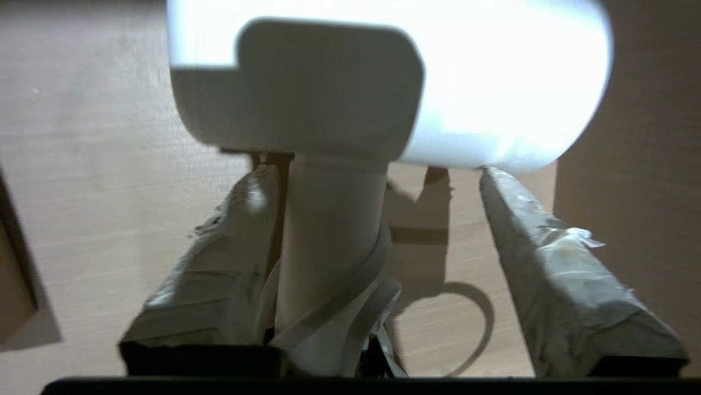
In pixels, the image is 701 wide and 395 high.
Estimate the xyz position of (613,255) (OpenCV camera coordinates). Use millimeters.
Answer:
(215, 46, 287)

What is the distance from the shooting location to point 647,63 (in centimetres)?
23.2

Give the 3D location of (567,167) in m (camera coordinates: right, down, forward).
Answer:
(0.193, -0.029, 0.313)

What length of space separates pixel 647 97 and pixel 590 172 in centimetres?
7.4

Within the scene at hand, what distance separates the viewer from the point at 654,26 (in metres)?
0.226

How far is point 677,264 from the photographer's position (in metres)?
0.241

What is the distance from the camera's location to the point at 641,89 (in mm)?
239

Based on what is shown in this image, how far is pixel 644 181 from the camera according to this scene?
0.826ft

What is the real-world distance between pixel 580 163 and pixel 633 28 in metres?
0.106

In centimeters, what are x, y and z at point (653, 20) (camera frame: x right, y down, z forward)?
(19.6, -11.6, 22.7)

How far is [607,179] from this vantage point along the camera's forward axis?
28.0 cm

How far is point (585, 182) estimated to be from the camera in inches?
11.79

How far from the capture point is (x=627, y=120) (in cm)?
25.4

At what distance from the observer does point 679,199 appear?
0.760 ft
